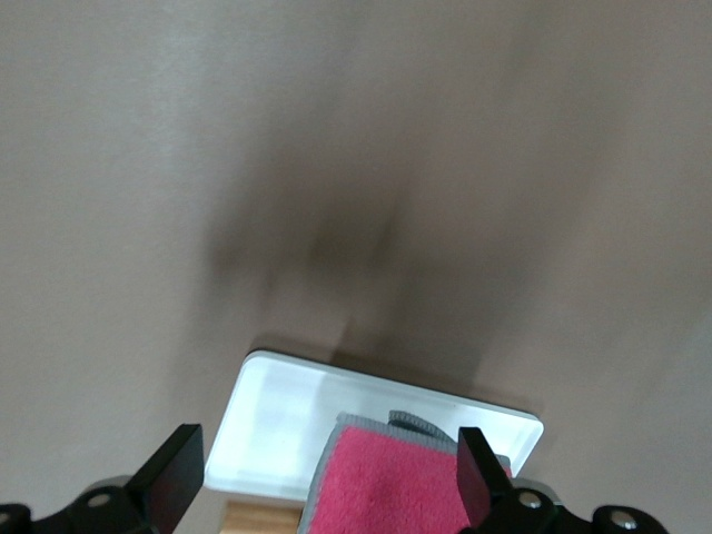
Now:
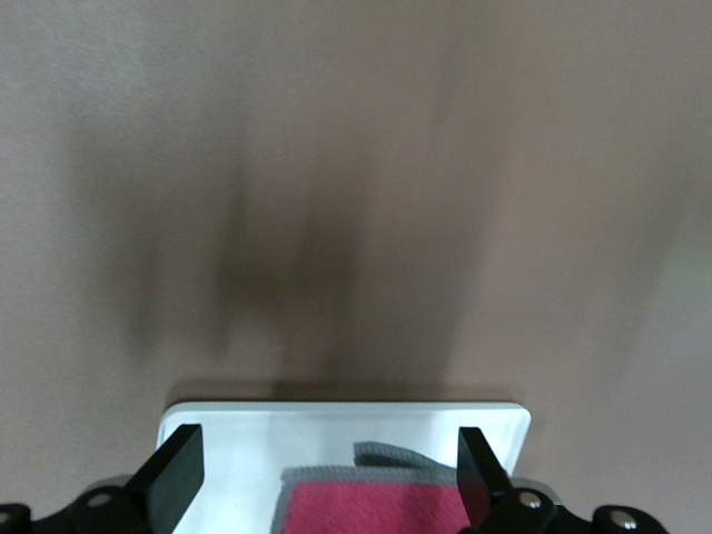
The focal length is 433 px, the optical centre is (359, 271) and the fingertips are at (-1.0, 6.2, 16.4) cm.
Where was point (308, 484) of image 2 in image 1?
[354, 428]
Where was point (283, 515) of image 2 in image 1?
[332, 446]
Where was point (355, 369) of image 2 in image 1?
[401, 355]
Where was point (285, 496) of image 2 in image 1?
[336, 432]
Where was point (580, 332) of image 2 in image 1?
[606, 365]
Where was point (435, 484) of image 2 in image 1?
[449, 453]
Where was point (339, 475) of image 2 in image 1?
[377, 428]
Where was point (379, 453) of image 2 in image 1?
[409, 421]
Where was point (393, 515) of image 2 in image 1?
[412, 468]
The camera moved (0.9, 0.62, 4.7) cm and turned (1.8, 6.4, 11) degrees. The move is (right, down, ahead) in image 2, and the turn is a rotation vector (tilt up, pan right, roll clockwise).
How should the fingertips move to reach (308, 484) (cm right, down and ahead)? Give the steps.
Same point in image 1: (354, 428)
Lens distortion: small
Corrected for the turn = (354, 428) rotated by (-1.8, -6.4, -11) degrees = (337, 447)
Disparity in y = 447 - 484 = -37 px
Pixels from centre = 447 - 271 = 176 px
Depth = (focal length * move down - pixels from centre * move ahead) / disparity = (433 * 0.62 - 176 * 4.7) / (-37) = (268.46 - 827.2) / (-37) = -558.74 / (-37) = 15.1 cm
Right of the camera = (x - centre x) * depth / focal length = (308 - 359) * 15.1 / 433 = -1.8 cm
Down from the camera = (y - centre y) * depth / focal length = (484 - 271) * 15.1 / 433 = 7.4 cm
Offset = (right, down, depth) - fingertips = (-1.8, 7.4, 15.1) - (-1.0, 6.2, 16.4) = (-0.8, 1.2, -1.3) cm
Would closing now pinch that exact spot? maybe
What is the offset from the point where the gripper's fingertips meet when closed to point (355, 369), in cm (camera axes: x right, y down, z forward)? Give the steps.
Same point in image 1: (401, 355)
Lens distortion: small
Corrected for the turn = (401, 355) rotated by (-1.8, -6.4, -11) degrees = (369, 364)
Disparity in x = 369 - 355 = 14 px
Pixels from centre = 369 - 359 = 10 px
Depth = (focal length * move right - pixels from centre * move ahead) / disparity = (433 * 0.9 - 10 * 4.7) / 14 = (389.7 - 47) / 14 = 342.7 / 14 = 24.5 cm
Right of the camera = (x - centre x) * depth / focal length = (355 - 359) * 24.5 / 433 = -0.2 cm
Down from the camera = (y - centre y) * depth / focal length = (369 - 271) * 24.5 / 433 = 5.5 cm
Offset = (right, down, depth) - fingertips = (-0.2, 5.5, 24.5) - (-1.0, 6.2, 16.4) = (0.8, -0.7, 8.1) cm
Would closing now pinch that exact spot? no
